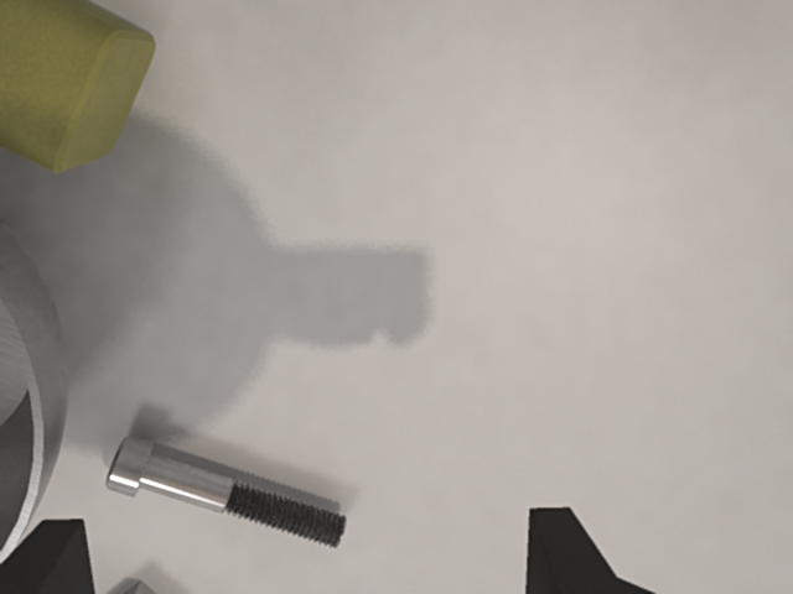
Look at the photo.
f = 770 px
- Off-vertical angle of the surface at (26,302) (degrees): 5 deg
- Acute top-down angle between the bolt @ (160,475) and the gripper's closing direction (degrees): 23 deg
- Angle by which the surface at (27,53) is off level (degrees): 0 deg
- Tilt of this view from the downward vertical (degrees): 17 deg
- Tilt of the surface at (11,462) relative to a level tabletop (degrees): 59 deg
